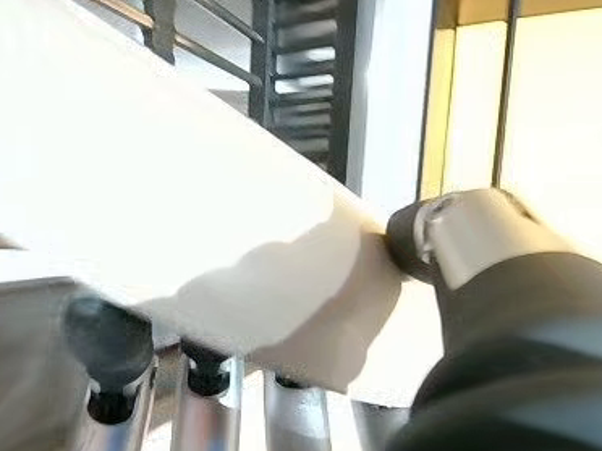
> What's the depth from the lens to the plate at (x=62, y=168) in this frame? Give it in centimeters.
It's roughly 7.7cm from the lens.
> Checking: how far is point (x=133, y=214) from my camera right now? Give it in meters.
About 0.081m.
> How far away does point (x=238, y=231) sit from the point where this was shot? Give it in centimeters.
9.1cm.
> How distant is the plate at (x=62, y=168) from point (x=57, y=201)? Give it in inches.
I'd say 0.2in.
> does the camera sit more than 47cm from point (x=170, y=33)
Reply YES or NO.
NO
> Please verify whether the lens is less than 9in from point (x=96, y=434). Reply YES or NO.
YES
